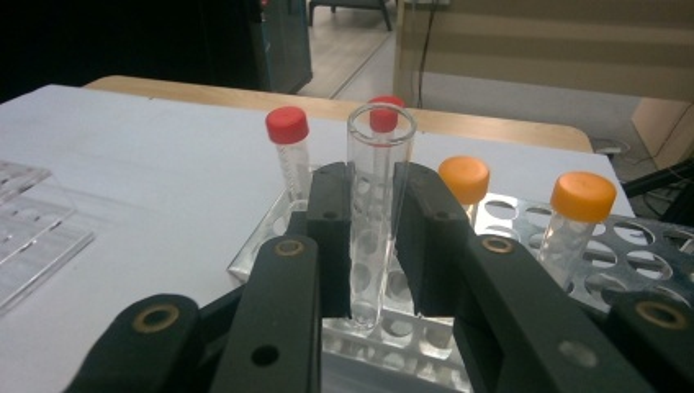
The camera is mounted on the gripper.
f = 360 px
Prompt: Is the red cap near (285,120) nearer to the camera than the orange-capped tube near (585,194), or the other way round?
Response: the orange-capped tube

